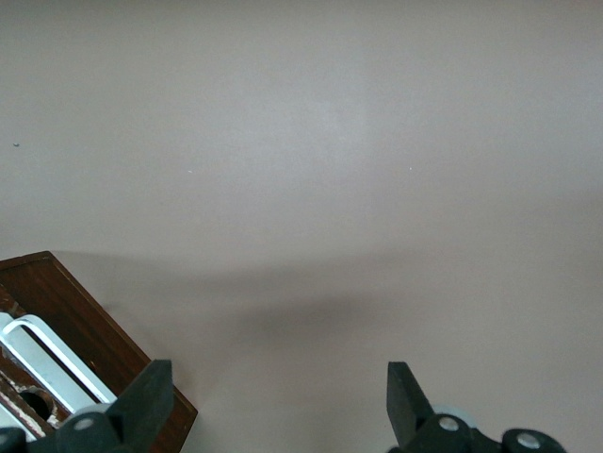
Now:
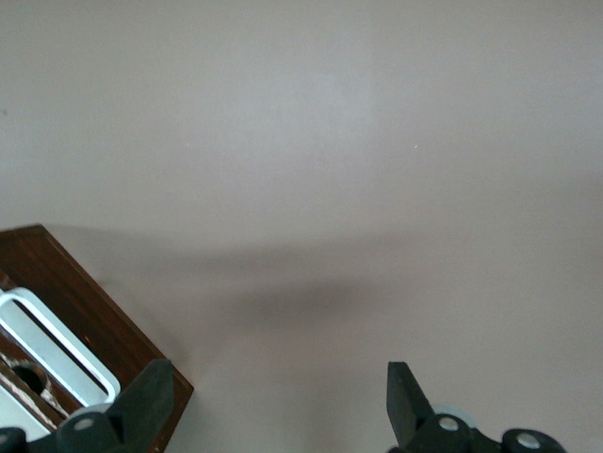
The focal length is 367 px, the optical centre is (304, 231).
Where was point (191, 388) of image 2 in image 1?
[195, 411]
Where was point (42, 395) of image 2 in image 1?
[49, 421]
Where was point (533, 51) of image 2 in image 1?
[519, 76]
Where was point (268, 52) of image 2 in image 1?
[266, 83]
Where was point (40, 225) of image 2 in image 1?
[48, 252]
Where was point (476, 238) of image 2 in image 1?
[473, 256]
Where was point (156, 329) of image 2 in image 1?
[161, 353]
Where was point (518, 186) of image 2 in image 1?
[512, 204]
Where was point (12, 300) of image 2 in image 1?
[21, 326]
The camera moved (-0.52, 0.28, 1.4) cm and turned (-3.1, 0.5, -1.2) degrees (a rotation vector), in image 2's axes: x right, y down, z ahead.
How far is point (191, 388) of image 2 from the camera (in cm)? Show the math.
Same point in image 1: (195, 411)
Lens distortion: small
Without the rotation = (195, 411) rotated by (3.1, -0.5, 1.2) degrees = (191, 385)
Disparity in y = 385 - 388 = -3 px, too small to triangulate
Depth by eye ≈ 60.3 cm
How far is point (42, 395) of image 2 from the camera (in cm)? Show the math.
Same point in image 1: (49, 421)
Lens distortion: small
Without the rotation = (49, 421) rotated by (3.1, -0.5, 1.2) degrees = (47, 392)
Disparity in x = 47 - 42 = 5 px, too small to triangulate
Depth by eye ≈ 38.7 cm
